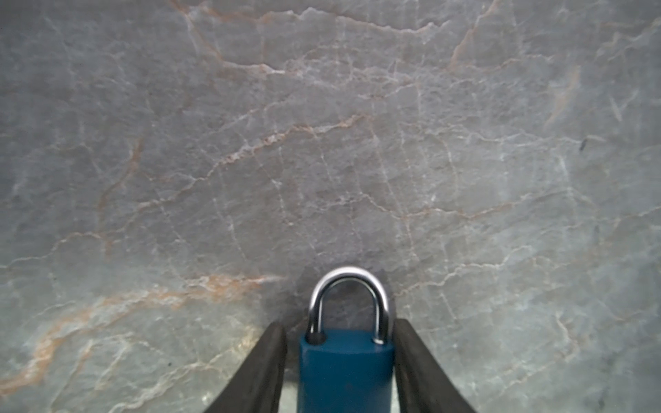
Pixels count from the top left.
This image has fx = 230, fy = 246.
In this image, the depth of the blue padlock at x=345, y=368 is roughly 8.3 cm.
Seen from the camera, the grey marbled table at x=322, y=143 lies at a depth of 9.6 cm.
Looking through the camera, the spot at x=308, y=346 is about 8.6 cm away.
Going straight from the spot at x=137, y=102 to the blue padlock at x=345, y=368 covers 12.3 cm.
